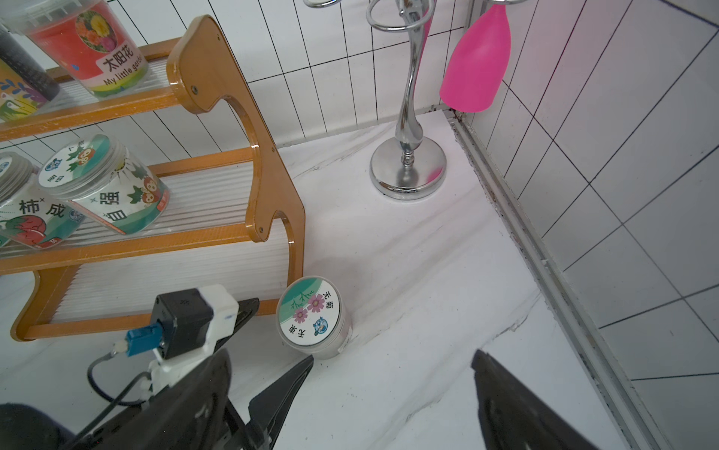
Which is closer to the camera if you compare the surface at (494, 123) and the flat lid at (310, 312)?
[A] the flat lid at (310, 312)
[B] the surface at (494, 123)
A
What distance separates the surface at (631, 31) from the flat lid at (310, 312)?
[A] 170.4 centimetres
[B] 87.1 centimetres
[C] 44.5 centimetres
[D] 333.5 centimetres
C
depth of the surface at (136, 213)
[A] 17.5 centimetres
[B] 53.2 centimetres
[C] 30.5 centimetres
C
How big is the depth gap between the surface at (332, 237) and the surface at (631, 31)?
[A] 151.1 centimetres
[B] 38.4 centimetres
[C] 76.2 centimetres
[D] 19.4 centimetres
D
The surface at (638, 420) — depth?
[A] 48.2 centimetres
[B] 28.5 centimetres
B
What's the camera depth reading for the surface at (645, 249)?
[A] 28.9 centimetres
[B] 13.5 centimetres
A
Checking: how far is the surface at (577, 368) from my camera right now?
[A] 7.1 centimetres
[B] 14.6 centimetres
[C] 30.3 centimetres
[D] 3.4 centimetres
C
